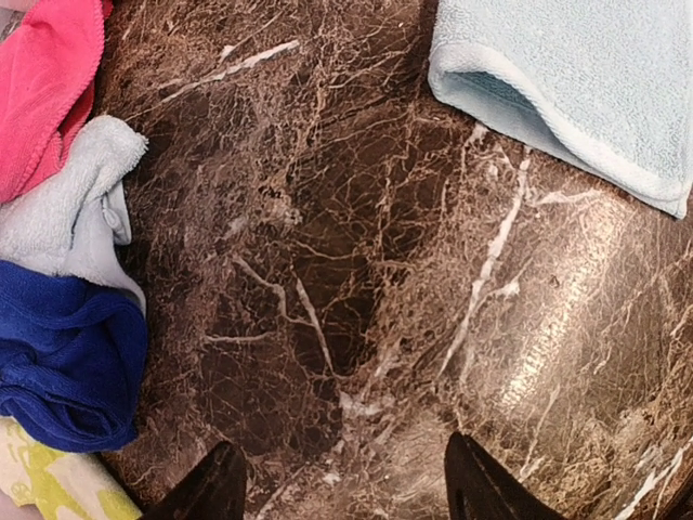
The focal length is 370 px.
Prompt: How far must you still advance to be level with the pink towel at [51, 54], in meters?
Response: 0.125 m

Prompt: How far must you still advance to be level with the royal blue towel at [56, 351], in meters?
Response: 0.064 m

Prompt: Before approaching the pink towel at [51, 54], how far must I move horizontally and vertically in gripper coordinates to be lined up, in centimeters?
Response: Left: 17.4 cm / up: 13.8 cm

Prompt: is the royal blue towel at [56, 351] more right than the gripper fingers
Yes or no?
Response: No

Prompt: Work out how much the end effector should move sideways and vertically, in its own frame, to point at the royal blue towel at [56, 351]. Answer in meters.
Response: Left: 0.158 m / down: 0.024 m

